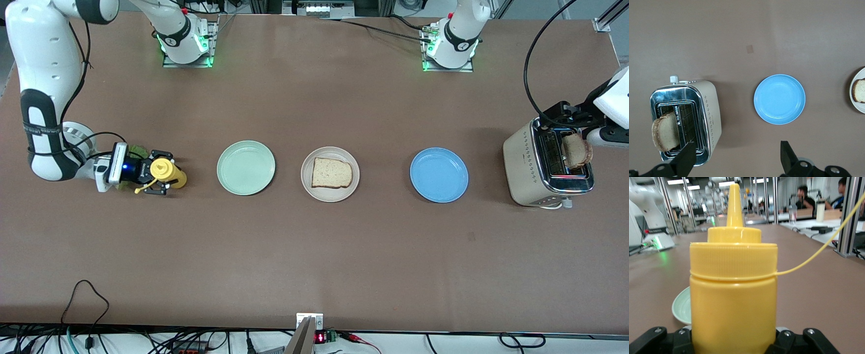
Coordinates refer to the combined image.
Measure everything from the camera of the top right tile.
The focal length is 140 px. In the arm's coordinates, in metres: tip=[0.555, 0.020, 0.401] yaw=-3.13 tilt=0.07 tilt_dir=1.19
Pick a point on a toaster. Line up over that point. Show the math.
Toaster: pixel (712, 107)
Where the gripper would land: (748, 89)
Gap right in the picture ≈ -0.117 m
Gap up in the picture ≈ -0.038 m
Picture right, in the arm's axes = (cos(yaw), sin(yaw)) = (cos(-3.13), sin(-3.13)) = (-1.000, -0.012)
Picture up, in the arm's axes = (-sin(yaw), cos(yaw)) = (0.012, -1.000)
Move = gap right × picture right + gap up × picture up = -0.117 × (-1.000, -0.012) + (-0.038) × (0.012, -1.000) = (0.117, 0.039) m
Goal = tip + move = (0.555, 0.020) + (0.117, 0.039) = (0.672, 0.059) m
Distance to move = √(0.117² + 0.039²) = 0.123 m
Lined up already (within 0.02 m)? 0.123 ≥ 0.02, so no
